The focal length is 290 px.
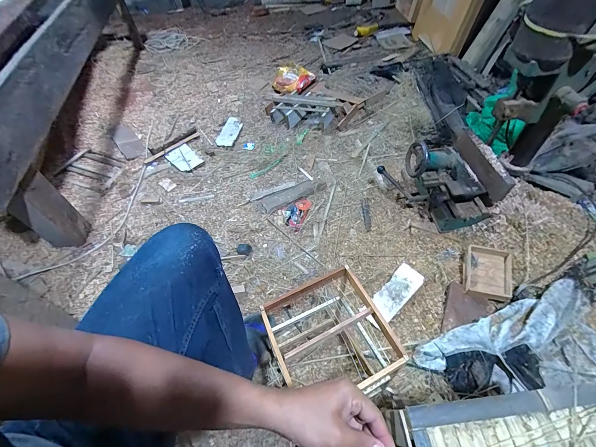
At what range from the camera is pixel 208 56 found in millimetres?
2114

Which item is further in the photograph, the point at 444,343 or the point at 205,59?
the point at 205,59

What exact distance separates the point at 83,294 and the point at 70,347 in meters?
0.839

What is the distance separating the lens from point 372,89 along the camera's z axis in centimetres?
186.5

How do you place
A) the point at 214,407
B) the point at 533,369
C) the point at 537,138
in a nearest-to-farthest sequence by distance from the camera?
the point at 214,407 < the point at 533,369 < the point at 537,138

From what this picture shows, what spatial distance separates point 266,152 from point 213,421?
1269 mm

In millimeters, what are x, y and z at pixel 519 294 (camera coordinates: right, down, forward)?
(651, 208, 864)

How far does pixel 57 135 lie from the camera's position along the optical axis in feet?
4.332

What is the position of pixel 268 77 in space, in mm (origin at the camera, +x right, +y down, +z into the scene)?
(-198, -995, 2002)

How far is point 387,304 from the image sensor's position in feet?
3.050

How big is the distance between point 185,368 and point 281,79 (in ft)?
6.075

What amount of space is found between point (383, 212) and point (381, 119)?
69.9cm

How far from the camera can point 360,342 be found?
0.878m

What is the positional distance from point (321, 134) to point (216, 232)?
772mm

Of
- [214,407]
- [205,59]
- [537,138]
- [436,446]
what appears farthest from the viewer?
[205,59]

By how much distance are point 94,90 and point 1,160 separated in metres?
1.187

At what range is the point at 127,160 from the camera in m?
1.436

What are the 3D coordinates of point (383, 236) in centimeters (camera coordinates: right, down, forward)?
(32.0, 4.8, 109.7)

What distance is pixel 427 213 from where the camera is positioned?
3.608ft

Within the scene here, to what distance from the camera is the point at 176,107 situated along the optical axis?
5.678 ft

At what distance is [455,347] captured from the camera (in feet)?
2.613

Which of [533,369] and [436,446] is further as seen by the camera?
[533,369]

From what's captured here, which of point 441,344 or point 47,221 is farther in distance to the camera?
point 47,221
